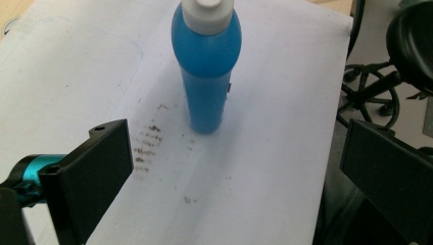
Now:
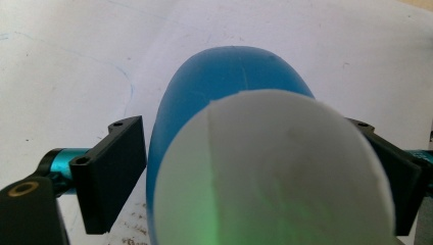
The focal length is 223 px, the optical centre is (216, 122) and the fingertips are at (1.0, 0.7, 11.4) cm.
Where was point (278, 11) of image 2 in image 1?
[243, 9]
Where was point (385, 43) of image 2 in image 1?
[313, 31]
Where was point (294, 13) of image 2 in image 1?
[253, 11]
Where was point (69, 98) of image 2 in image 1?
[98, 60]
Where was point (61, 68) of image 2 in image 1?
[92, 41]
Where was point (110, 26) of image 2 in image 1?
[127, 14]
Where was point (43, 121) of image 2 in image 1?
[79, 74]
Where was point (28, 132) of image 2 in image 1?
[67, 80]
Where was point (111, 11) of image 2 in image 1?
[128, 5]
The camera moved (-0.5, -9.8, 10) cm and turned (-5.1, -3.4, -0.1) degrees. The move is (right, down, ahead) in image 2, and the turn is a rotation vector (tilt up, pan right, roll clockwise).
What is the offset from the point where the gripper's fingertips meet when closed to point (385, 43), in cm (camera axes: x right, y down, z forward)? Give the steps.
Same point in image 1: (313, 31)
Lens distortion: small
Without the rotation = (313, 31) rotated by (5.1, 3.4, 0.1) degrees = (334, 4)
Disparity in x = 334 - 385 = -51 px
Pixels from centre = 334 - 216 = 118 px
Depth = (focal length * move right - pixels from centre * move ahead) / disparity = (223 * (-0.5) - 118 * 10) / (-51) = (-111.5 - 1180) / (-51) = -1291.5 / (-51) = 25.3 cm
Right of the camera: about 19.4 cm
Down from the camera: about -9.1 cm
From the fingertips = (right, down, depth) - fingertips = (19.4, -9.1, 25.3) - (1.0, 0.7, 11.4) = (18.4, -9.8, 13.9) cm
Between the fingers? no
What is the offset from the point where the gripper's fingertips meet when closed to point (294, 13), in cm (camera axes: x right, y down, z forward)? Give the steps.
Same point in image 1: (253, 11)
Lens distortion: small, but the parallax is too slight for a reliable depth
Depth by eye: about 25.7 cm
Right of the camera: about 9.1 cm
Down from the camera: about -12.7 cm
From the fingertips = (right, down, depth) - fingertips = (9.1, -12.7, 25.7) - (1.0, 0.7, 11.4) = (8.1, -13.4, 14.3) cm
Between the fingers? no
